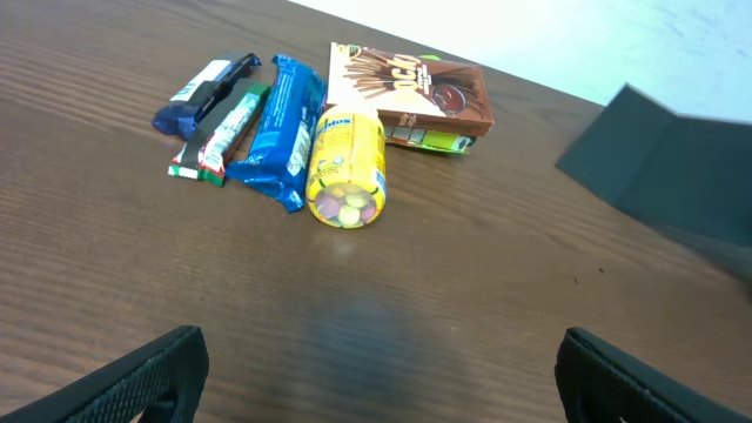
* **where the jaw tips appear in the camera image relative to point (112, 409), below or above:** Above.
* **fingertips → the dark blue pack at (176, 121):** 27 cm.
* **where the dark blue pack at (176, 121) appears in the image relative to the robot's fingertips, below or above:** Above.
